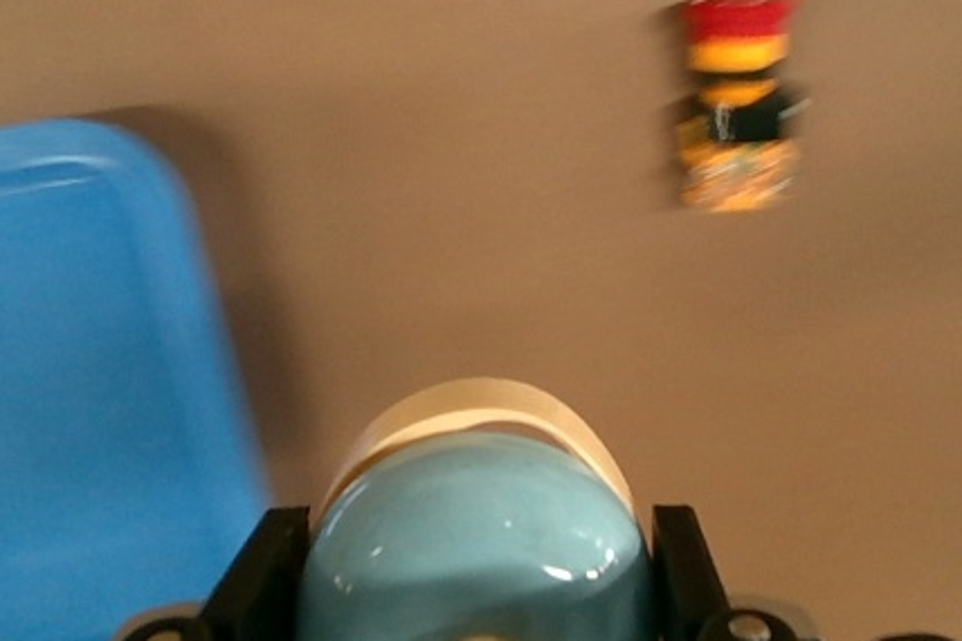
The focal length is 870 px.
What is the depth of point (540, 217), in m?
0.345
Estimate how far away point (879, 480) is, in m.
0.398
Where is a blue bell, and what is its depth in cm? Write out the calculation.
Position in the image: (475, 601)
Endpoints: (304, 570), (650, 570)
Size in pixels = 650 - 304 = 346 px
Actual size ≈ 5.2 cm
Depth = focal length * actual size / size in pixels = 870 * 5.2 / 346 = 13.1 cm
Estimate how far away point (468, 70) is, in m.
0.327
